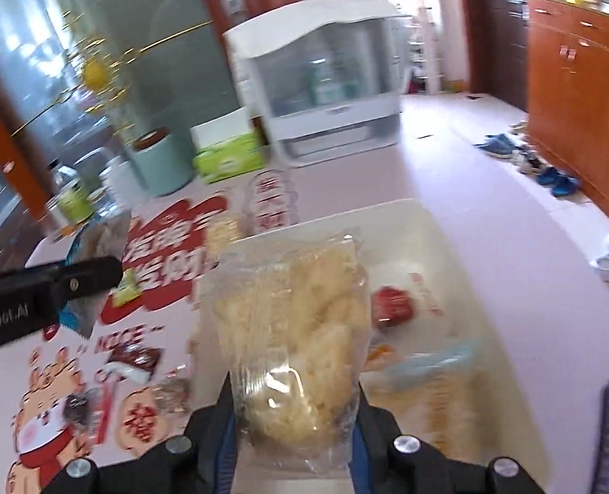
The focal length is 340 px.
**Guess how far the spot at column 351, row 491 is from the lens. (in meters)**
Approximately 0.224 m.

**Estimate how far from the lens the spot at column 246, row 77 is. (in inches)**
Roughly 24.5 in.

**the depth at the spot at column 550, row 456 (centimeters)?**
Maybe 19.5 cm.

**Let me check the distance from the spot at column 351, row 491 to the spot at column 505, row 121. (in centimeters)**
I'd say 277.6 cm.

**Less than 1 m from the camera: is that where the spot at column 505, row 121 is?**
no

